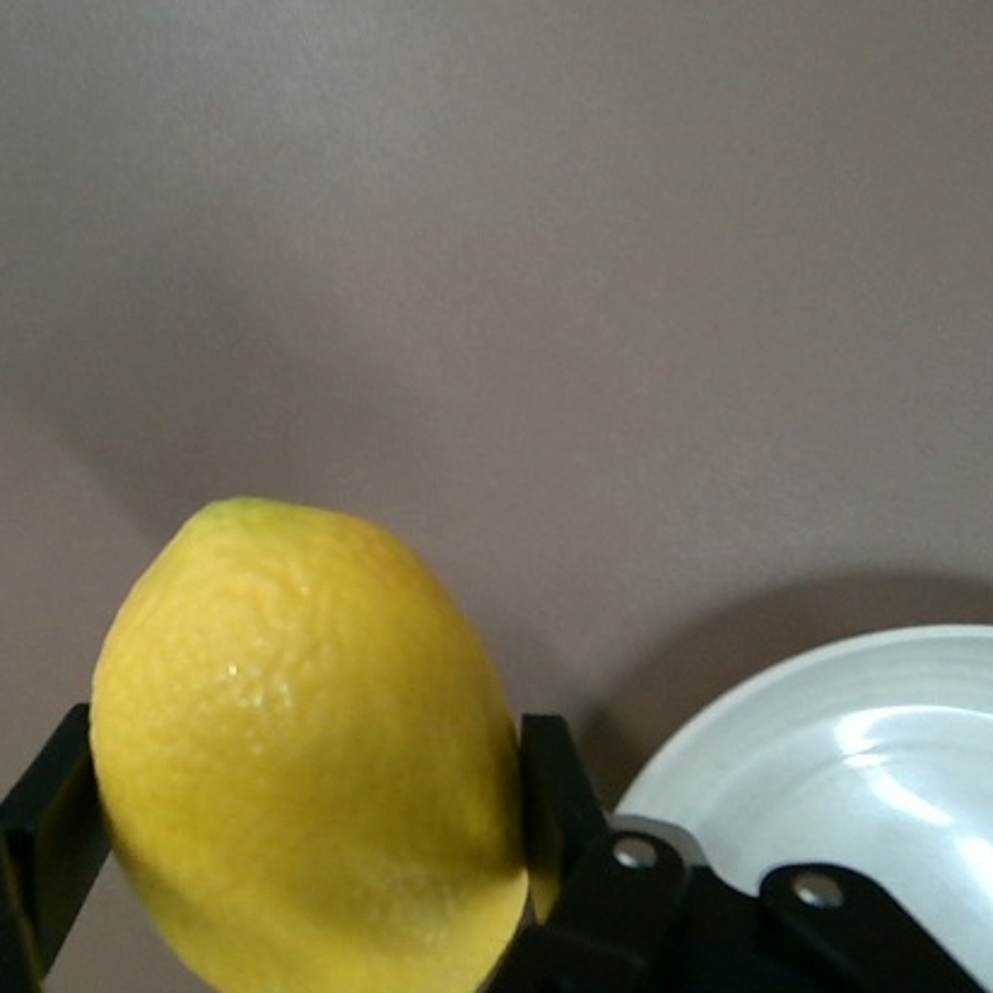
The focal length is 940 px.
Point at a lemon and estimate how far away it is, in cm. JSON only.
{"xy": [304, 733], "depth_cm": 12.3}
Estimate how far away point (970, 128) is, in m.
0.250
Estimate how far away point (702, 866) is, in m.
0.115
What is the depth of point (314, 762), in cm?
12.3
